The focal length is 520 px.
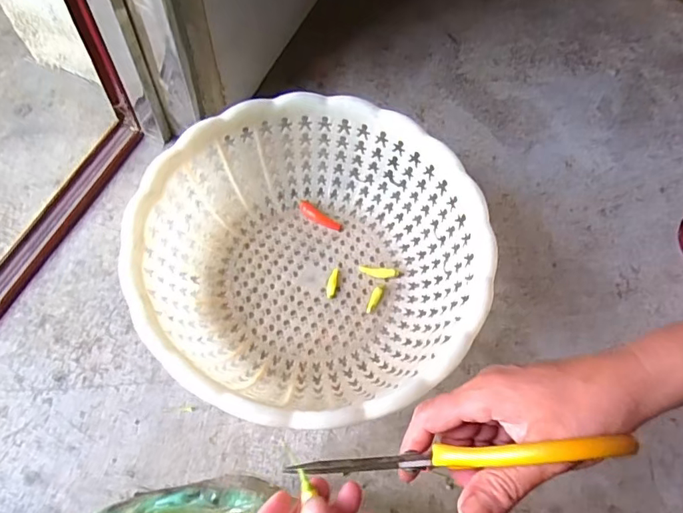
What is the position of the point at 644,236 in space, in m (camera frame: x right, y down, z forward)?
(0.378, -0.025, 0.644)

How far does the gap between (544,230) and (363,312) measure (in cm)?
25.7

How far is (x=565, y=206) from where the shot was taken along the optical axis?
2.142 ft

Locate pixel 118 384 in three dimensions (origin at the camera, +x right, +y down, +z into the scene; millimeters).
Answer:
(-224, 128, 520)

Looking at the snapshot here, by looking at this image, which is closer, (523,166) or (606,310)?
(606,310)

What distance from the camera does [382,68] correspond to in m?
0.748

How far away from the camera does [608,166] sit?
2.272ft

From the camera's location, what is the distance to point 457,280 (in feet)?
1.714

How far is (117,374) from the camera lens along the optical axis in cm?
52.3

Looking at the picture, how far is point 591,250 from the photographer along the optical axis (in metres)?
0.628

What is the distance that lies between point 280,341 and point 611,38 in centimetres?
71.8

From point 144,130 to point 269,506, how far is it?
513mm

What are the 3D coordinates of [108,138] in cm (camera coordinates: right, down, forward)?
(-29.6, -15.0, 65.6)

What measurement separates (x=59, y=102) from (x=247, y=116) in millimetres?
296

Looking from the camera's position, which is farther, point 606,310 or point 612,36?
point 612,36

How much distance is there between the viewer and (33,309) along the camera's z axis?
55.0 cm

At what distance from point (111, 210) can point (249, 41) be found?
147.1 centimetres

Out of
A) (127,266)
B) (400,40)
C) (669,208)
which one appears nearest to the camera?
(127,266)

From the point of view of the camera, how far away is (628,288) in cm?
60.7

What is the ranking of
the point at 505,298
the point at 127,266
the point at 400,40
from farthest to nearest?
the point at 400,40
the point at 505,298
the point at 127,266

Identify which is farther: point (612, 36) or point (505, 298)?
point (612, 36)

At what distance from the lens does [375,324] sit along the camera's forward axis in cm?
55.9

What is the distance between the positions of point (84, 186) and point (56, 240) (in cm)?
7.6
